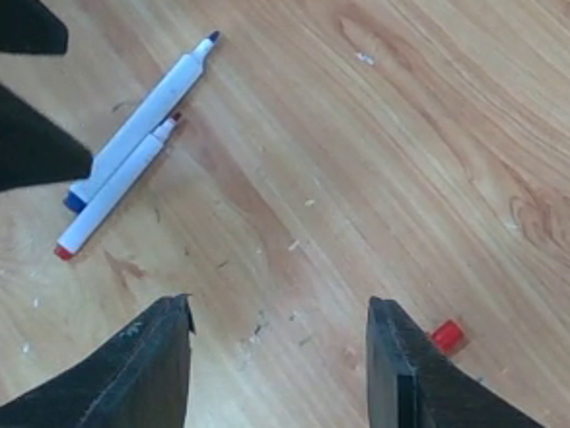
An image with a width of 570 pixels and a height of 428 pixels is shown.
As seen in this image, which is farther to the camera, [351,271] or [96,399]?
[351,271]

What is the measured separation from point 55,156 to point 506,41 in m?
0.215

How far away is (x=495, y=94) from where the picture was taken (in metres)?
0.377

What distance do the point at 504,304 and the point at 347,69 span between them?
0.135m

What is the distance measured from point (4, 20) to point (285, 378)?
182 millimetres

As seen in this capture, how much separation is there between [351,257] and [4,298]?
6.40 inches

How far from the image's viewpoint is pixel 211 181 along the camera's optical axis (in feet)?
1.285

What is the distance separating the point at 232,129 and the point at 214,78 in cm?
3.0

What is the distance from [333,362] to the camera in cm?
35.0

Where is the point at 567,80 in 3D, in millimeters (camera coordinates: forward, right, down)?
(373, 127, -60)

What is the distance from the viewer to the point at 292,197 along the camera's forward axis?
380 millimetres

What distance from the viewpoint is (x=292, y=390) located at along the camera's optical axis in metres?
0.349

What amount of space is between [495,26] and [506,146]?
0.062 m

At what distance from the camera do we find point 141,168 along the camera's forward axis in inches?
15.60

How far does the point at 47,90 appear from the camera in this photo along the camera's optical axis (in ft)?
1.411

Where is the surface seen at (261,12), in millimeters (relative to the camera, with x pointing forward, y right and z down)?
(419, -11, -101)

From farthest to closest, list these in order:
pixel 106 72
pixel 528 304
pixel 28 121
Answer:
pixel 106 72 > pixel 528 304 > pixel 28 121

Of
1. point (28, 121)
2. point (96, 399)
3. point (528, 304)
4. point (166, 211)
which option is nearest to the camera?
point (96, 399)

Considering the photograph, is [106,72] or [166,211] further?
[106,72]

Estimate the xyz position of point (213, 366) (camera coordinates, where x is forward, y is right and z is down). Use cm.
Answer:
(36.0, -3.0, 6.5)

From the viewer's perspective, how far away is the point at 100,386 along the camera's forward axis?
10.1cm

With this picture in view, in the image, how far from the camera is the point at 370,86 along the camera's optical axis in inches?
15.45

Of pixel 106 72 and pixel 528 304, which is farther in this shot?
pixel 106 72
